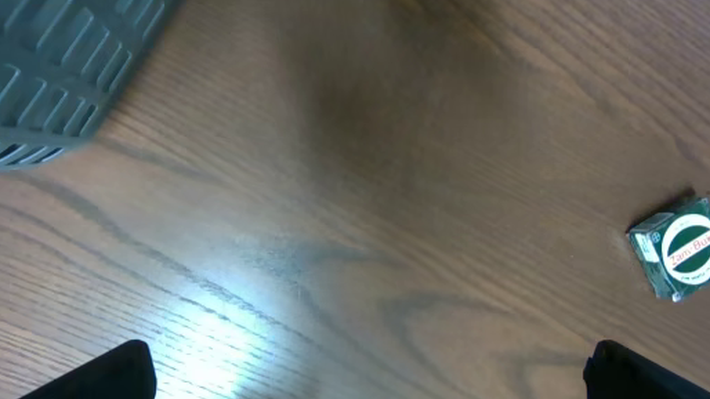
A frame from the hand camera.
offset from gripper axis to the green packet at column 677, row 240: 245 millimeters to the right / 104 millimeters down
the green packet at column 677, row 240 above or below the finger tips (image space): above
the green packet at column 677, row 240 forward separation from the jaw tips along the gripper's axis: 234 millimeters
